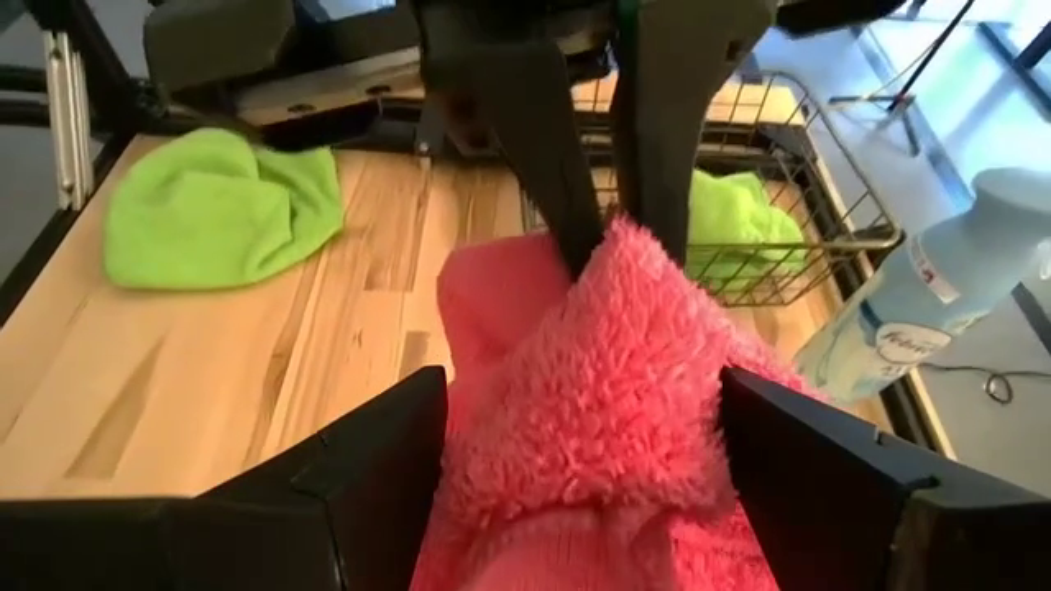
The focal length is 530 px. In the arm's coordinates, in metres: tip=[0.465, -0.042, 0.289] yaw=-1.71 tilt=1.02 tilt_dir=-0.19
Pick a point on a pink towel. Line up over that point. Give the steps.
Pink towel: pixel (585, 503)
Going straight down, the gripper lands at: (587, 385)
Gap right in the image ≈ -0.003 m
Gap up in the image ≈ -0.025 m
Image right, in the arm's axes = (cos(yaw), sin(yaw)) = (cos(-1.71), sin(-1.71)) = (-0.139, -0.990)
Image up, in the arm's axes = (-sin(yaw), cos(yaw)) = (0.990, -0.139)
Move = gap right * image right + gap up * image up = -0.003 * (-0.139, -0.990) + (-0.025) * (0.990, -0.139) = (-0.024, 0.006) m
Goal = tip + move = (0.465, -0.042) + (-0.024, 0.006) = (0.441, -0.036) m
Distance to move = sqrt((-0.024)^2 + 0.006^2) = 0.025 m
Lined up already (within 0.02 m)? 0.025 >= 0.02, so no
